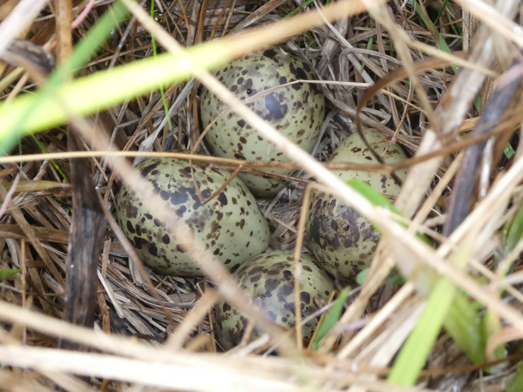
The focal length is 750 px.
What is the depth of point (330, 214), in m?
0.18
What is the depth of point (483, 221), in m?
0.13
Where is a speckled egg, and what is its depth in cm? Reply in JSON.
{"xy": [206, 220], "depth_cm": 18.7}
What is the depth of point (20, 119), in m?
0.13
